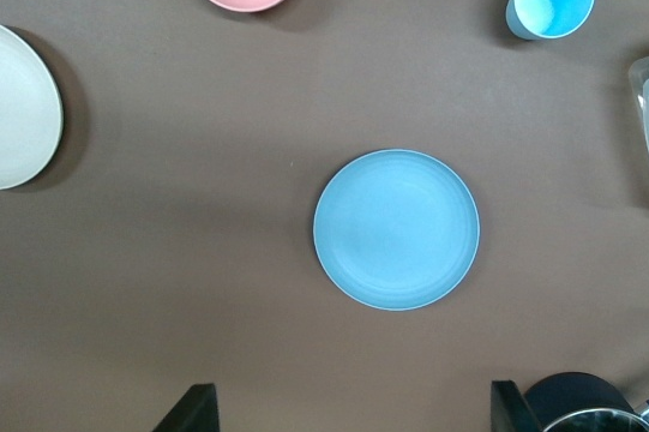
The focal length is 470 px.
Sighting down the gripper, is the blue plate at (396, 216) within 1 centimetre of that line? no
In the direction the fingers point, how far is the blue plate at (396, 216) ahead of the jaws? 0.418 metres
